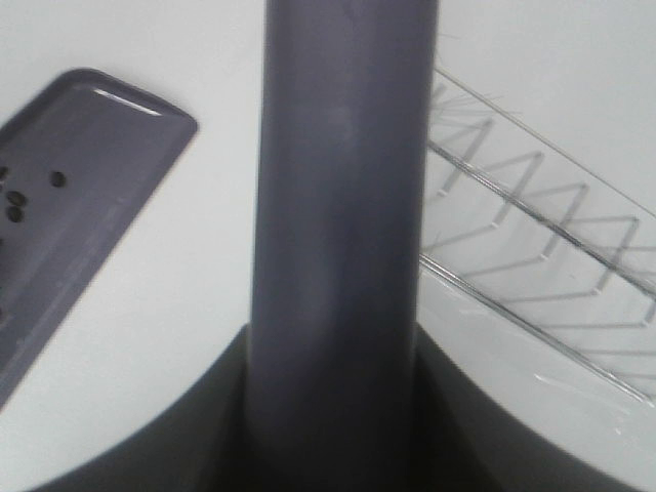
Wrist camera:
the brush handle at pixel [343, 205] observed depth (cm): 9.0
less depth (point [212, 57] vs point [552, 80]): point [212, 57]
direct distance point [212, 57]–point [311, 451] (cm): 33.9
